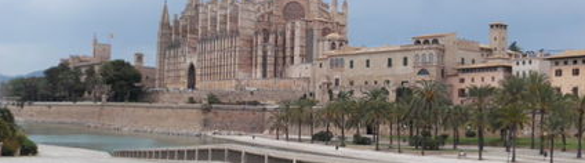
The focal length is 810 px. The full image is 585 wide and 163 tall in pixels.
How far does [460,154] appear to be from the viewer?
56.0 m

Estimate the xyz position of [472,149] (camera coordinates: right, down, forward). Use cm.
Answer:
(1433, 541, 6496)

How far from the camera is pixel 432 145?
6369 cm

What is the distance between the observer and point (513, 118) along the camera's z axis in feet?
175

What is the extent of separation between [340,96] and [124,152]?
3165cm

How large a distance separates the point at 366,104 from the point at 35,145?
118ft

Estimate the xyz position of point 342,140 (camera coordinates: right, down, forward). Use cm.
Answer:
(432, 499, 6973)

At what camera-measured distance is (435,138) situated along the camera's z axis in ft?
213

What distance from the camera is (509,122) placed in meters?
54.7

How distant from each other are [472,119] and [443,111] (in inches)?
128

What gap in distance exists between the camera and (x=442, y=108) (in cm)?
6409

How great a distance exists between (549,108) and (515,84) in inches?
116

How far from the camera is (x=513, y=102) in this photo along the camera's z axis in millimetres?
55311

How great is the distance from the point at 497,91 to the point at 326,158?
3942 centimetres

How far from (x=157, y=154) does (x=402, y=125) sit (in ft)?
112

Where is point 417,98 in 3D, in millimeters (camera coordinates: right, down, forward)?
(9563, 1299, 62288)

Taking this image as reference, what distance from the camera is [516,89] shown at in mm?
56061

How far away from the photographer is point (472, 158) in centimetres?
5521
